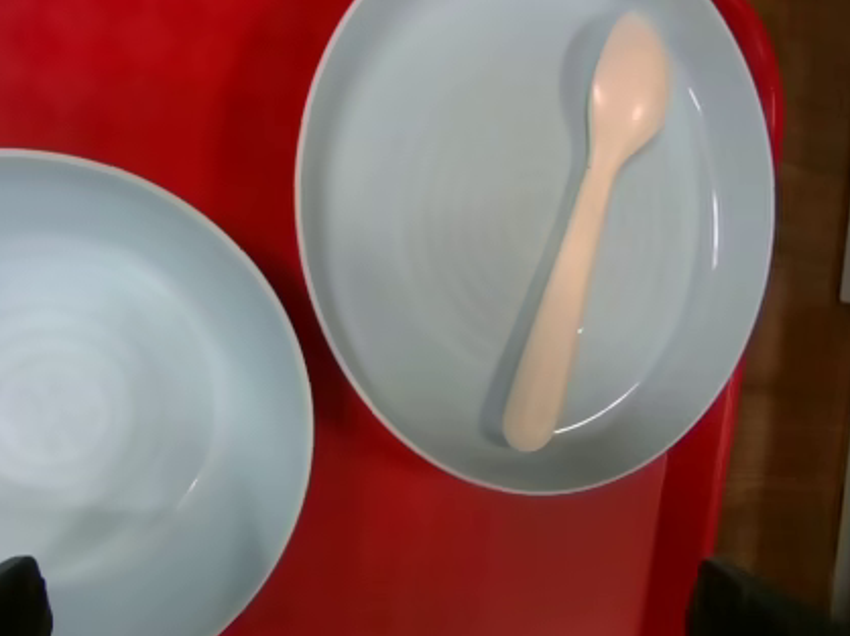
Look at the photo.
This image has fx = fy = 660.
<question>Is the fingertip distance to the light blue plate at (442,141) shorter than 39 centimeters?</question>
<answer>Yep.</answer>
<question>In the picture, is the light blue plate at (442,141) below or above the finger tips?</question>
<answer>Above.</answer>
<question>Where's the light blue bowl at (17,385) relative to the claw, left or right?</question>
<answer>Left.</answer>
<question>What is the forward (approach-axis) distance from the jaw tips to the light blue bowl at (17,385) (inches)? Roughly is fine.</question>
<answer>Approx. 3 inches.</answer>
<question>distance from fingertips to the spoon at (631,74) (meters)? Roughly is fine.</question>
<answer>Approx. 0.21 meters.</answer>
